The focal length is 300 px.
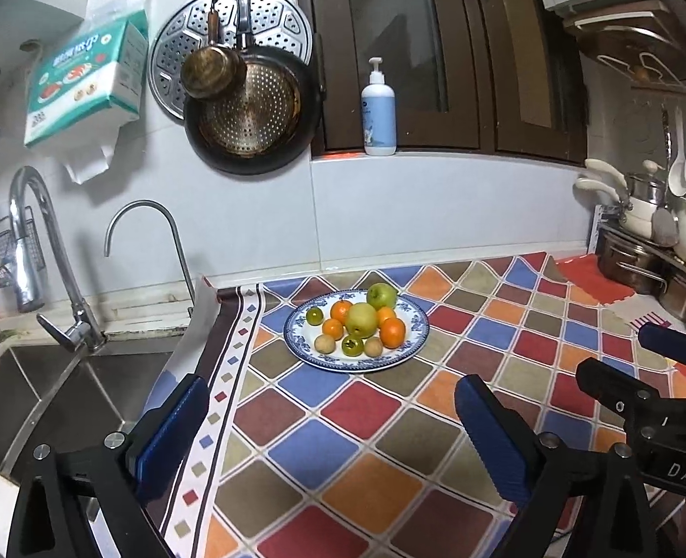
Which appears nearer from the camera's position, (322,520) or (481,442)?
(481,442)

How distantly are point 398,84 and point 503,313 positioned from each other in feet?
1.578

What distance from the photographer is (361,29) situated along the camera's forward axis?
45.8cm

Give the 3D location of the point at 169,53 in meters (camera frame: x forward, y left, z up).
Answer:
(0.356, 0.295, 0.400)

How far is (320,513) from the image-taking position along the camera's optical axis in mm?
204

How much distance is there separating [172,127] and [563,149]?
89.4 centimetres

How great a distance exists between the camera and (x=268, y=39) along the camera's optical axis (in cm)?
38.2

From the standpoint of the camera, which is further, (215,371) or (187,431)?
(215,371)

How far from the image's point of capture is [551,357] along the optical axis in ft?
1.159

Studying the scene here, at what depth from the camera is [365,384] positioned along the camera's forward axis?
0.354 m

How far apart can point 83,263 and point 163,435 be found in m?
0.671

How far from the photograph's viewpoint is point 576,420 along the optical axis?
249mm

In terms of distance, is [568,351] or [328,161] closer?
[568,351]

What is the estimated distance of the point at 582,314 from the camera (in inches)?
17.17

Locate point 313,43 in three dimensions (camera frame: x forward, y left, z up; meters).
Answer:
(0.398, 0.045, 0.398)

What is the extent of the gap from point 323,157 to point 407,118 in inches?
7.59

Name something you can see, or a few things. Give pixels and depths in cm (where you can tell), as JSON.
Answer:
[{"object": "patterned plate", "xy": [412, 346], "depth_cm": 39.8}, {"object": "sink", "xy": [39, 400]}, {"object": "checkered countertop cloth", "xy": [335, 449], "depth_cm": 27.0}]

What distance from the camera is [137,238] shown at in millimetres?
493
